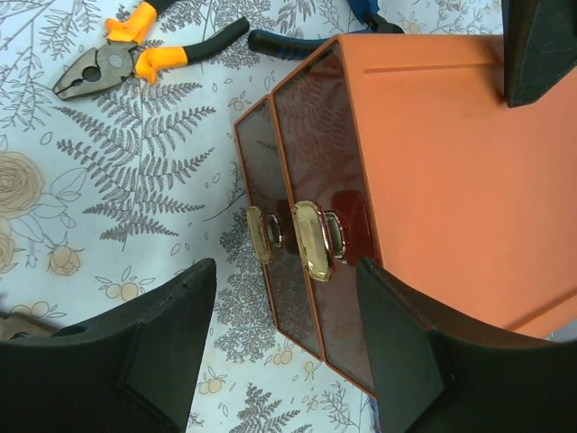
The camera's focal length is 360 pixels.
For a loop over y counting down from height-1 in top-left-origin pixel coordinates, which is reached first, the gold knob at (321, 244) or the pliers at (105, 67)? the gold knob
Scanning this photo from top to bottom, which of the pliers at (105, 67) or the gold knob at (321, 244) do you reach last? the gold knob
In the picture, if the gold knob at (321, 244) slid a little to the left, would the sideways gap between the gold knob at (321, 244) and the pliers at (105, 67) widen? no
Swiping the pliers at (105, 67) toward the gripper: left or right, from the camera's view? right
